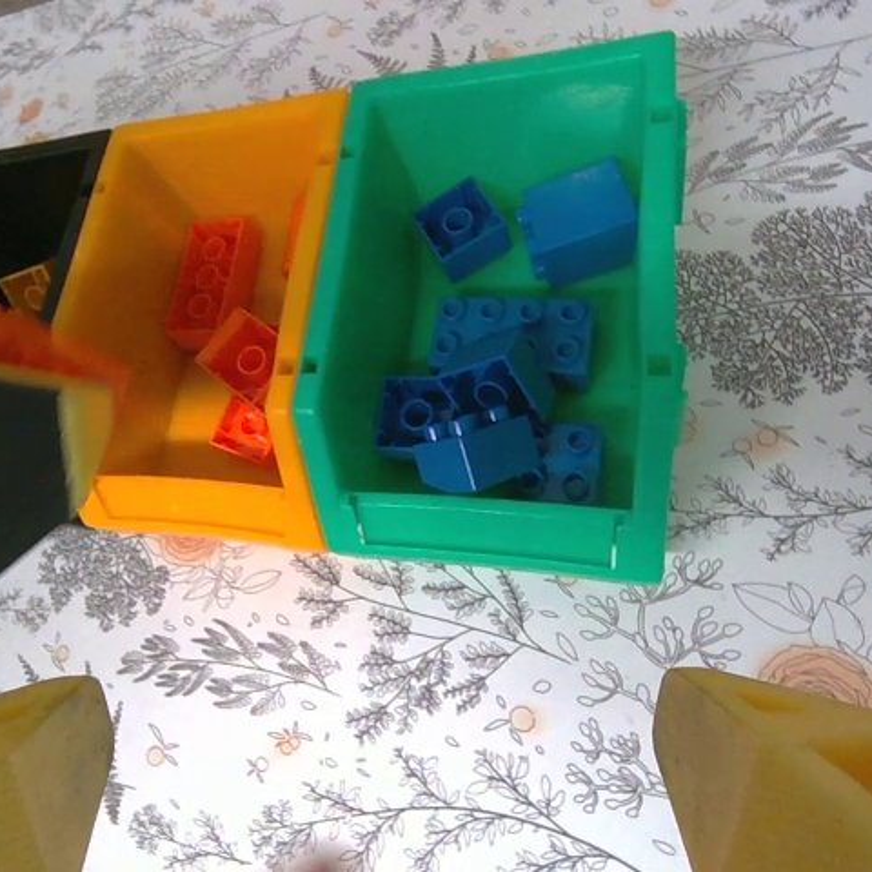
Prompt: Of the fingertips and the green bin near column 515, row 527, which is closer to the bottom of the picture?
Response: the fingertips

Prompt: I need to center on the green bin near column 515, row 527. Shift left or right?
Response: right

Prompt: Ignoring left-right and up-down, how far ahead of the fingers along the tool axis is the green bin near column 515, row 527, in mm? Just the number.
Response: 134

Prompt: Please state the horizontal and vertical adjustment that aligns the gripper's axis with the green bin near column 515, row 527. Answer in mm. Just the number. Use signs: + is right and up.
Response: [47, -58]

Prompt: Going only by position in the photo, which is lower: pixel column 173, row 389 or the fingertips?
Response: the fingertips

